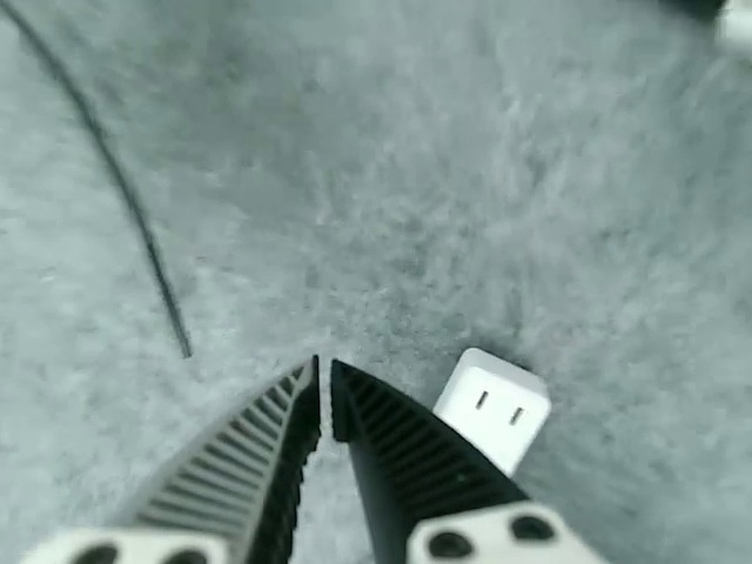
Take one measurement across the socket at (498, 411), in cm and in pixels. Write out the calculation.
Physical span ≈ 3.1 cm
Edge pixels: (448, 381), (536, 434)
Apparent span = √((536 − 448)² + (434 − 381)²) = 103 px
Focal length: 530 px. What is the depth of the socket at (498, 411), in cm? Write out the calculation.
Distance = focal length × physical span ÷ apparent span = 530 × 3.1 ÷ 103 = 16.0 cm
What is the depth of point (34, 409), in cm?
21.4
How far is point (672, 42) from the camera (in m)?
0.142
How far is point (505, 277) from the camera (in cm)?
17.1
